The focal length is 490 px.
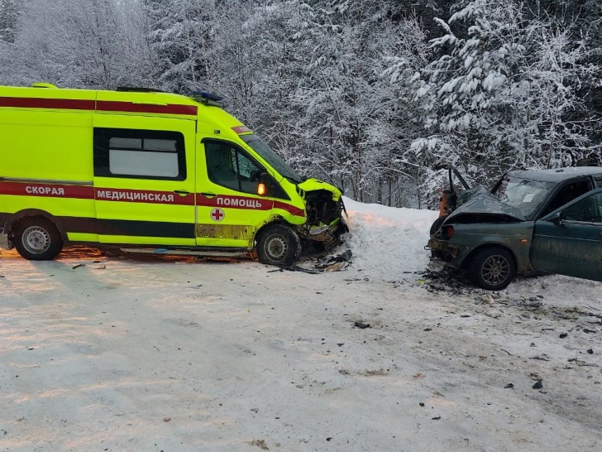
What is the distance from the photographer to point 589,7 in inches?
654

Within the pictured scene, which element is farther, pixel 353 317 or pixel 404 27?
pixel 404 27

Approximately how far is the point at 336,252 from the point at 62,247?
15.4 ft

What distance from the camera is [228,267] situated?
8190mm

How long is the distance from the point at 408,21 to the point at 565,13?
18.5 ft

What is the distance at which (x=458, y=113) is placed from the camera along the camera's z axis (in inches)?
638

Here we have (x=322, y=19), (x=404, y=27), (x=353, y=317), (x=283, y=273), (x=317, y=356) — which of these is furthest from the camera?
(x=322, y=19)

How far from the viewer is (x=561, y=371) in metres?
4.62

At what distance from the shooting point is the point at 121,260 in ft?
28.2

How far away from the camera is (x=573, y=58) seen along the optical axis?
566 inches

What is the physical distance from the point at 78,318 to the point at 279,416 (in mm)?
3135

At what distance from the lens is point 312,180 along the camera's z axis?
9.10m

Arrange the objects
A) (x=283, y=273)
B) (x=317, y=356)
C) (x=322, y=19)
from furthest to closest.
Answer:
(x=322, y=19) → (x=283, y=273) → (x=317, y=356)

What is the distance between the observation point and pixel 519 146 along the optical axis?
1560 centimetres

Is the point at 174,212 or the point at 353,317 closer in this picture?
the point at 353,317

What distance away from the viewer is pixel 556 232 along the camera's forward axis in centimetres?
678

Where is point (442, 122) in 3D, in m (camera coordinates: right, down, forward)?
(4.95, -3.59, 16.75)

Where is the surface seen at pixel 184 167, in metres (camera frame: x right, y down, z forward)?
(-1.90, -0.96, 8.12)

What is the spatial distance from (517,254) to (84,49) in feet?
98.5

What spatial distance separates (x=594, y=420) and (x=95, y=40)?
106 ft

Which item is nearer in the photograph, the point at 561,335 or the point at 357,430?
the point at 357,430

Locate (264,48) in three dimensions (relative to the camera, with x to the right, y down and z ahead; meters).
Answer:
(-1.74, -8.48, 23.43)

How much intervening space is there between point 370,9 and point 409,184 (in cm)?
827
